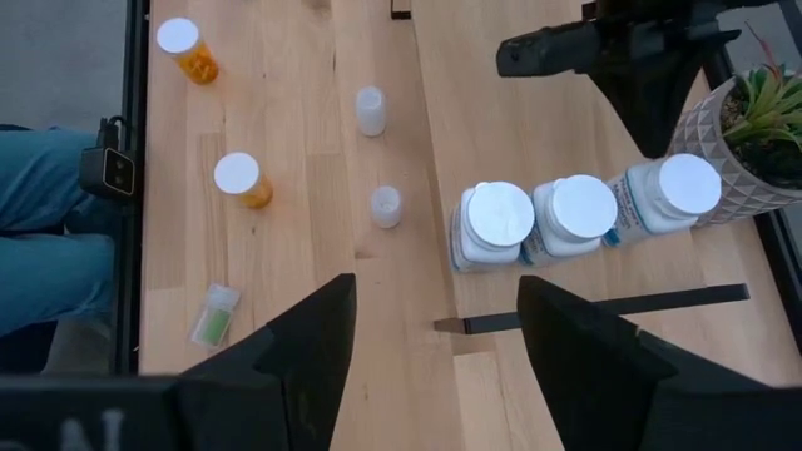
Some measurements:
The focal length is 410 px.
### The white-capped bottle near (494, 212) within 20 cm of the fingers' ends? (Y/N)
Y.

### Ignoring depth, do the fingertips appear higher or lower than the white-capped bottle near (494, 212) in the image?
Lower.

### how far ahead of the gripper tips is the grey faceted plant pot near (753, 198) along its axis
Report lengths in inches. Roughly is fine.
Around 11 in.

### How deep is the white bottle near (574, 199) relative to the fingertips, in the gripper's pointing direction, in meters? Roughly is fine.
Around 0.14 m.

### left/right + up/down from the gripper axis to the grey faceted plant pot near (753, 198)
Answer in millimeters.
Right 322 mm, then down 54 mm.

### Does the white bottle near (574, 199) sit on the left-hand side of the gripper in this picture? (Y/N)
N.

